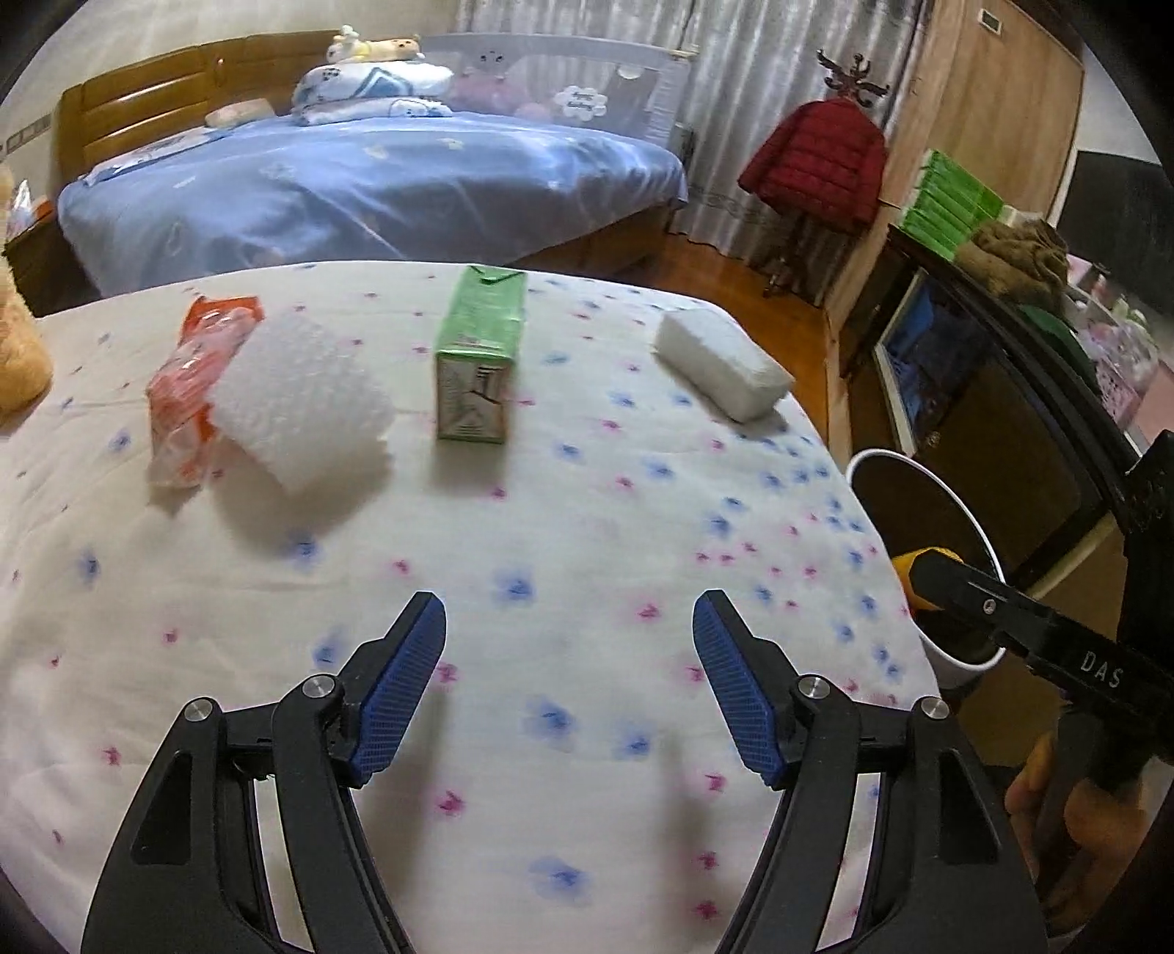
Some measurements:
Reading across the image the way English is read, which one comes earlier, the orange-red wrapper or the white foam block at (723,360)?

the orange-red wrapper

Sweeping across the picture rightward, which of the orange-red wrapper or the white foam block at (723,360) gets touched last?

the white foam block

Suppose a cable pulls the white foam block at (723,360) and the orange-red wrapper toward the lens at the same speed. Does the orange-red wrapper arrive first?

yes

